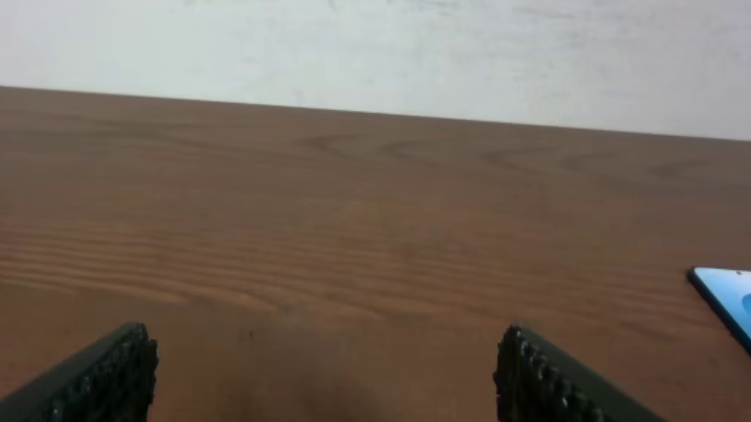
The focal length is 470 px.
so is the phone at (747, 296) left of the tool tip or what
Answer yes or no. No.
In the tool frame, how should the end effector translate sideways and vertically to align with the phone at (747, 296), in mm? Right: 309 mm / down: 155 mm.
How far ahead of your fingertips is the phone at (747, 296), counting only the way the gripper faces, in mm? Approximately 203 mm.
